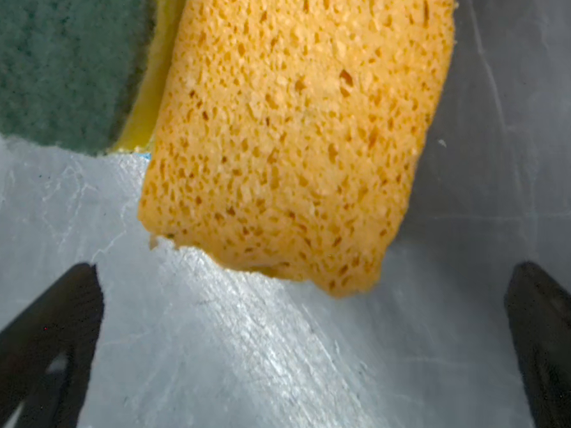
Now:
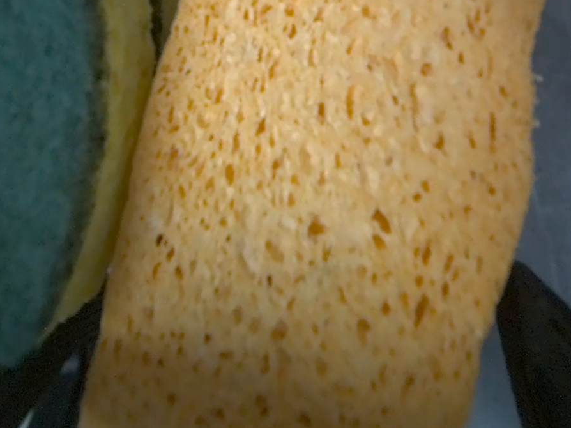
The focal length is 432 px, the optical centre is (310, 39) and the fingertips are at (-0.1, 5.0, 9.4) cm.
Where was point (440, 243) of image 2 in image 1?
[387, 91]
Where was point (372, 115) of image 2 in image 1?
[341, 6]
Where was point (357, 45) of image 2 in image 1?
out of view
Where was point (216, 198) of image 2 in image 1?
[231, 65]
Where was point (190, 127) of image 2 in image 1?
[214, 18]
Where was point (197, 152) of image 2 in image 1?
[218, 34]
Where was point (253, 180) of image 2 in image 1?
[257, 53]
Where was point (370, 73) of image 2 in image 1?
out of view
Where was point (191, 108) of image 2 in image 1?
[215, 5]
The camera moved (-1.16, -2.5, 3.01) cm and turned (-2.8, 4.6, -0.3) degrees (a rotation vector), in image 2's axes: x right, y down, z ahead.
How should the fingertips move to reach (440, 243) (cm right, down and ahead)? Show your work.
Match in image 1: (387, 91)
Lens distortion: small
Without the rotation = (387, 91) rotated by (2.8, -4.6, 0.3) degrees = (351, 70)
Parallax in y = 70 − 243 = -173 px
Pixels from centre = 70 − 39 = 31 px
Depth = (focal length × move down − pixels from centre × move ahead) ÷ parallax = (432 × (-2.5) − 31 × 3.01) ÷ (-173) = (-1080 − 93.31) ÷ (-173) = -1173.31 ÷ (-173) = 6.8 cm
Right of the camera ≈ 2.0 cm
Down from the camera ≈ 3.0 cm
From the fingertips = (right, down, depth) − fingertips = (2.0, 3.0, 6.8) − (-0.1, 5.0, 9.4) = (2.1, -2.0, -2.6) cm
Between the fingers? no
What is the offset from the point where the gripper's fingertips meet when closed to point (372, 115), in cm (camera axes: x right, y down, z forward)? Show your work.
Match in image 1: (341, 6)
Lens distortion: small
Without the rotation = (341, 6) rotated by (2.8, -4.6, 0.3) degrees = (307, -15)
Parallax in y = -15 − 115 = -130 px
Pixels from centre = -15 − 39 = -54 px
Depth = (focal length × move down − pixels from centre × move ahead) ÷ parallax = (432 × (-2.5) − (-54) × 3.01) ÷ (-130) = (-1080 − (-162.54)) ÷ (-130) = -917.46 ÷ (-130) = 7.1 cm
Right of the camera = (x − centre x) × depth ÷ focal length = (372 − 310) × 7.1 ÷ 432 = 1.0 cm
Down from the camera = (y − centre y) × depth ÷ focal length = (115 − 39) × 7.1 ÷ 432 = 1.2 cm
From the fingertips = (right, down, depth) − fingertips = (1.0, 1.2, 7.1) − (-0.1, 5.0, 9.4) = (1.1, -3.8, -2.3) cm
Between the fingers? no
